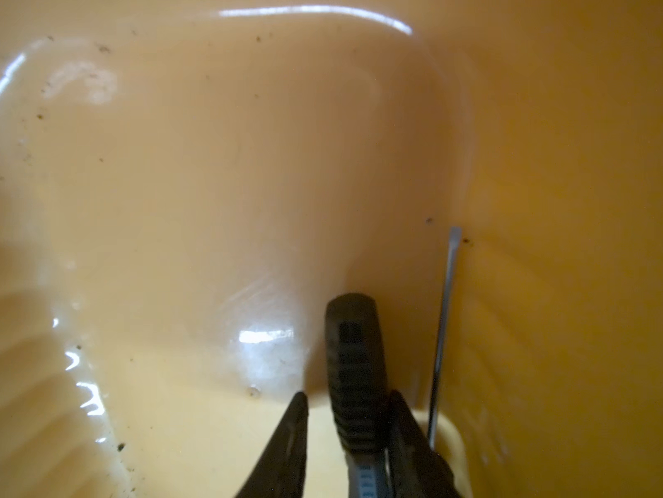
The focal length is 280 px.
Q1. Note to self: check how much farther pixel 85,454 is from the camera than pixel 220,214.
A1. 2.1 centimetres

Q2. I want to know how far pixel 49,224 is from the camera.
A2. 8.9 centimetres

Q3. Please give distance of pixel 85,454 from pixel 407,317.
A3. 12.3 centimetres

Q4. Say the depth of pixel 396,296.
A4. 8.3 centimetres

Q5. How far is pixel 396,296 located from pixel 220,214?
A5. 5.7 centimetres

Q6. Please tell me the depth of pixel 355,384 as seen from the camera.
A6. 7.3 centimetres

